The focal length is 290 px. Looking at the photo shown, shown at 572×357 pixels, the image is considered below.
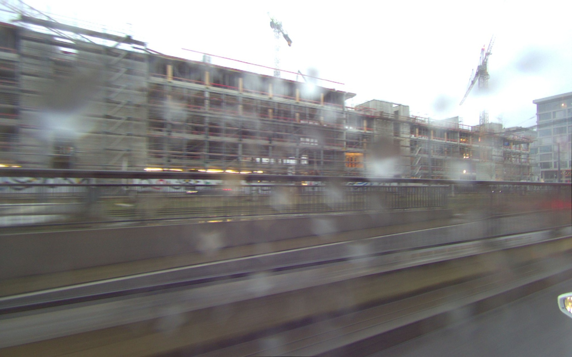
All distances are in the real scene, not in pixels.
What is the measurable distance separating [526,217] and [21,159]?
4434 centimetres

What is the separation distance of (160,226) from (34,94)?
40.4 meters

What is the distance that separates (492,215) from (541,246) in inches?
55.3

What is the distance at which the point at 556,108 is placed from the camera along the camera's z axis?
12.6 metres

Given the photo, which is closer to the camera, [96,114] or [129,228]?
[129,228]

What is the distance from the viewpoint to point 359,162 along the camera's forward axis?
65.3 m

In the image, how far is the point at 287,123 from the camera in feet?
170

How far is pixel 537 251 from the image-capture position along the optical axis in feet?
16.9

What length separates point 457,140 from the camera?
7689 cm

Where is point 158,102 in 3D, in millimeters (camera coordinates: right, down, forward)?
(-3824, -2208, 8615)

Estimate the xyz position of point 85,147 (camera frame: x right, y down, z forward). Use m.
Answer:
(-25.91, -4.06, 37.43)

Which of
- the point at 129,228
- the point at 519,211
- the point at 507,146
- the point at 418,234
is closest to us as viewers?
the point at 418,234

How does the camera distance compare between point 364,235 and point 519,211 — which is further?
point 364,235

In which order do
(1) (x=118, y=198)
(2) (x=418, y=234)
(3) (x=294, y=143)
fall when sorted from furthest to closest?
(3) (x=294, y=143) > (1) (x=118, y=198) > (2) (x=418, y=234)

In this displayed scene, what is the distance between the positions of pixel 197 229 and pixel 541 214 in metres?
7.70

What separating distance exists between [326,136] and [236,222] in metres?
47.7

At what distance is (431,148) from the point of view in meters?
79.1

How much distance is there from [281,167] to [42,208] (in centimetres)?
4121

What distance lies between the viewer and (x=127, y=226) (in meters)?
7.06

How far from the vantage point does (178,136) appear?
43.6m

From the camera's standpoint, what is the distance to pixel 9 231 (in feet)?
19.9

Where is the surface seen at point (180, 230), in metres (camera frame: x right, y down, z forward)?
(-2.84, 1.25, 7.72)

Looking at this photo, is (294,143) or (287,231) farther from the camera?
(294,143)
